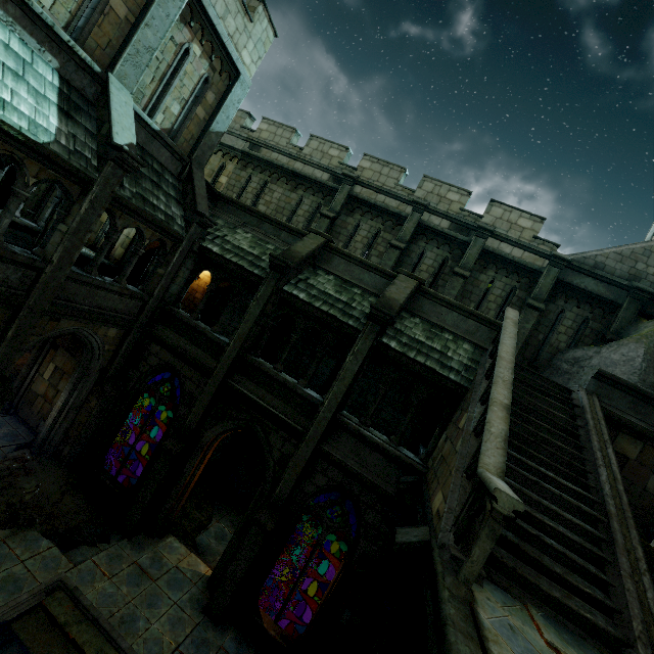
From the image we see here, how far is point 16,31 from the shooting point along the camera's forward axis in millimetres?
6555

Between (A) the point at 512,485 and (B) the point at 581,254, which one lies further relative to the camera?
(B) the point at 581,254

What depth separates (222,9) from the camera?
968 centimetres

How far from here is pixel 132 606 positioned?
26.3ft

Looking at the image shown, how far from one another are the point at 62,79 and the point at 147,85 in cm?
230

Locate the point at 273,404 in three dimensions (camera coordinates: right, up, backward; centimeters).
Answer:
(-163, -234, -994)

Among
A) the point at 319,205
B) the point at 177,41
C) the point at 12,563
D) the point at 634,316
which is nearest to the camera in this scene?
the point at 12,563

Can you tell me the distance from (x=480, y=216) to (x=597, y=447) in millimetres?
9522

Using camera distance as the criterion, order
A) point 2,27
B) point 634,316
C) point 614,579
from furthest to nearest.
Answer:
point 634,316 → point 2,27 → point 614,579

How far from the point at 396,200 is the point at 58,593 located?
16.5 m

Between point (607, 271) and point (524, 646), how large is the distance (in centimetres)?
1337

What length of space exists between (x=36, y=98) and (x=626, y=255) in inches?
713

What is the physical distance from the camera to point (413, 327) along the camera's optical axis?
394 inches

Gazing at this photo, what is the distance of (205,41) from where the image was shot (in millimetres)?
9852

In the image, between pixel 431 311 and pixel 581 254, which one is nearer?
pixel 431 311

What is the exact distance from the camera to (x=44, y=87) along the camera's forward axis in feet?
22.5

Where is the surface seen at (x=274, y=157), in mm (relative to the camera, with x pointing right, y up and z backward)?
(-2628, 8445, -16328)

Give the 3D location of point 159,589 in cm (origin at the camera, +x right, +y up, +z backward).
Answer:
(-449, -705, -880)

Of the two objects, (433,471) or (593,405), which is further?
(593,405)

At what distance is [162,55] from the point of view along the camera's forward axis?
29.8 ft

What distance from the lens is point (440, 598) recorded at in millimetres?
3662

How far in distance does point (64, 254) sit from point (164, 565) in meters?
8.94

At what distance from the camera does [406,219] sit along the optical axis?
46.9 feet
